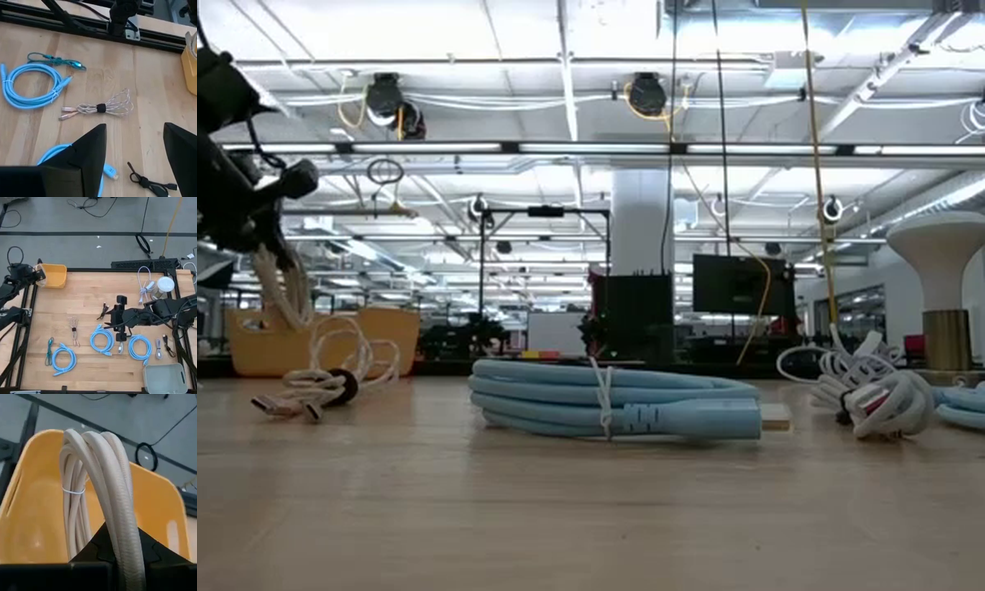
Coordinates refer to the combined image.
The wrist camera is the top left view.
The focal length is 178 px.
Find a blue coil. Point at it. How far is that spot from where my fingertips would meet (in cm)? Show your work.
Where the fingertips would meet: pixel (134, 130), depth ~ 10.9 cm
Blue coil: pixel (29, 85), depth ~ 43.3 cm
Ahead = object depth - fingertip depth = 43.3 - 10.9 = 32.4 cm
Right of the fingertips ~ -22.6 cm
Down from the fingertips ~ -5.4 cm
Distance = sqrt(ahead**2 + right**2 + down**2) = sqrt(32.4**2 + (-22.6)**2 + (-5.4)**2) = 39.9 cm
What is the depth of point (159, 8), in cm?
254.8
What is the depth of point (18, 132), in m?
0.37
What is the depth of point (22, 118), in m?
0.39
